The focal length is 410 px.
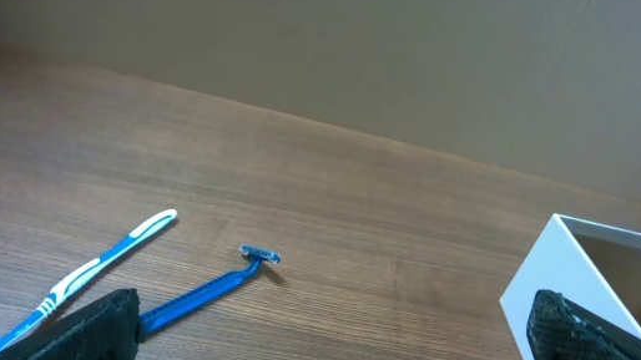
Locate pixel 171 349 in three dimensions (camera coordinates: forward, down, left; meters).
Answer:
(0.268, 0.109, 0.096)

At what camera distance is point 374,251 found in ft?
1.29

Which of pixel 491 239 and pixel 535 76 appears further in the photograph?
pixel 535 76

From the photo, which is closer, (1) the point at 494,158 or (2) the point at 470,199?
(2) the point at 470,199

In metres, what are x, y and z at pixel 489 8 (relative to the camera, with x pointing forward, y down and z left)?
(0.520, -0.229, -0.225)

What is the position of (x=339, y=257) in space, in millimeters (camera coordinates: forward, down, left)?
(377, 71, -18)

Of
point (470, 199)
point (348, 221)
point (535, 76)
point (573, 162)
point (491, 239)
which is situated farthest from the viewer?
point (573, 162)

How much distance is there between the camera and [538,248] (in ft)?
1.07

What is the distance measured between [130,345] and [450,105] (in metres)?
0.57

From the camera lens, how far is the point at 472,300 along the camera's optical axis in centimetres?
36.4

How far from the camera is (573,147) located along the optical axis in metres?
0.61

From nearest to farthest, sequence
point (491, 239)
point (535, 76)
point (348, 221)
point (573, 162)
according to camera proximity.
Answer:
point (348, 221) → point (491, 239) → point (535, 76) → point (573, 162)

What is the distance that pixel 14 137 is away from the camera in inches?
16.70

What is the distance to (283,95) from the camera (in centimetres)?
61.3

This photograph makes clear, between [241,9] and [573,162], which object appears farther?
[573,162]

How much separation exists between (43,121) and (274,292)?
0.34 m

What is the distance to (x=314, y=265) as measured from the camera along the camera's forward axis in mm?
361

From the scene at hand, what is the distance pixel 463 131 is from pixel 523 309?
34.2 centimetres

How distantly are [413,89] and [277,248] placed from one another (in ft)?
1.12

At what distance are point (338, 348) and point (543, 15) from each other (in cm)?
49.7

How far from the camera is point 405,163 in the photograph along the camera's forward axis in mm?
570

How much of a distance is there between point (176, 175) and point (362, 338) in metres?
0.25

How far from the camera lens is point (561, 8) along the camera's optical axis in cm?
51.1
